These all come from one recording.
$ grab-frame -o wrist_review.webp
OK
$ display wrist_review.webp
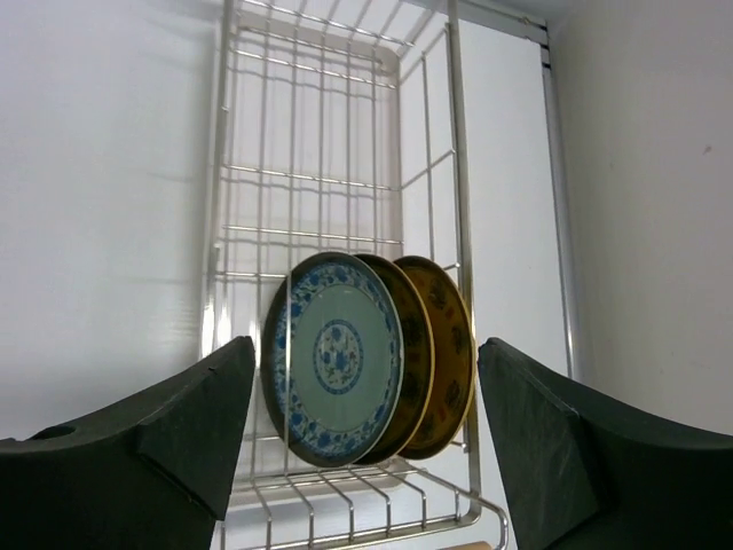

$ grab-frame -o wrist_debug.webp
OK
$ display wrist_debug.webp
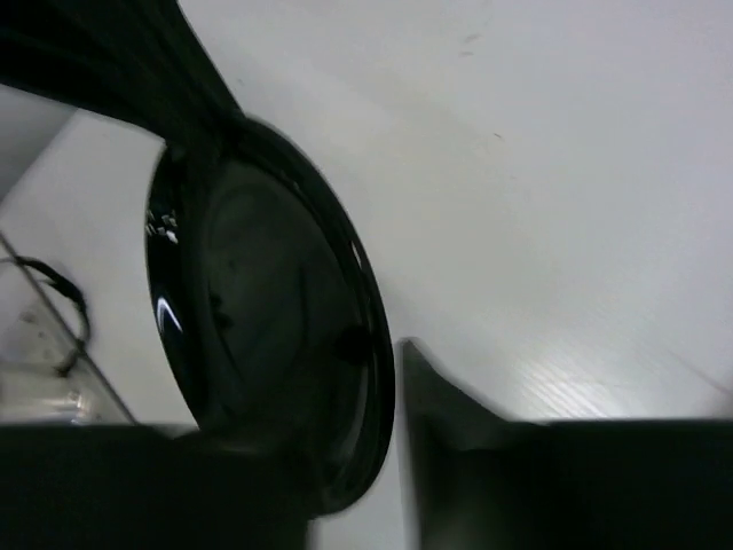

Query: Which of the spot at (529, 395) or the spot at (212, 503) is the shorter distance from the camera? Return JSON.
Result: {"answer": "spot at (212, 503)"}
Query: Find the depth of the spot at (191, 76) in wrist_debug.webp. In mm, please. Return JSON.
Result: {"answer_mm": 136}
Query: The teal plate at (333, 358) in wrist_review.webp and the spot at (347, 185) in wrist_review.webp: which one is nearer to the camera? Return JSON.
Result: {"answer": "teal plate at (333, 358) in wrist_review.webp"}
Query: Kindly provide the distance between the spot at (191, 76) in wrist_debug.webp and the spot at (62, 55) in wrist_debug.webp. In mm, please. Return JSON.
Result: {"answer_mm": 35}
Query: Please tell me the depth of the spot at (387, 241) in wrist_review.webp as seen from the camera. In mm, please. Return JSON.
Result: {"answer_mm": 449}
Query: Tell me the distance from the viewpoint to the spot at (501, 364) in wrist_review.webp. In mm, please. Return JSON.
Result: {"answer_mm": 125}
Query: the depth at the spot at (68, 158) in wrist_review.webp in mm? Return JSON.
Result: {"answer_mm": 360}
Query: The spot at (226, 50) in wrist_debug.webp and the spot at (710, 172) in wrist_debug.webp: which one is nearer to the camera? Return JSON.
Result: {"answer": "spot at (710, 172) in wrist_debug.webp"}
